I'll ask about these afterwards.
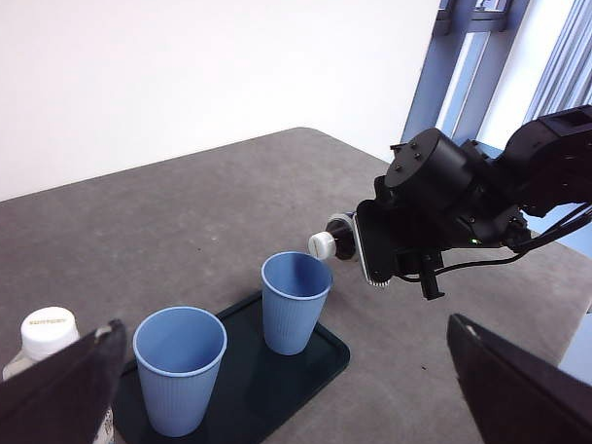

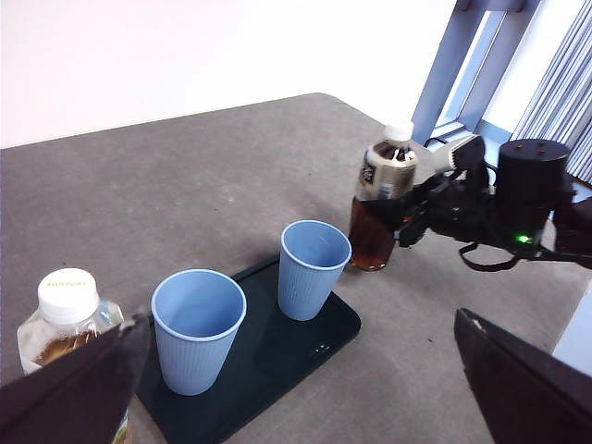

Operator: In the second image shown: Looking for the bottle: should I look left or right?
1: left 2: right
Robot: 2
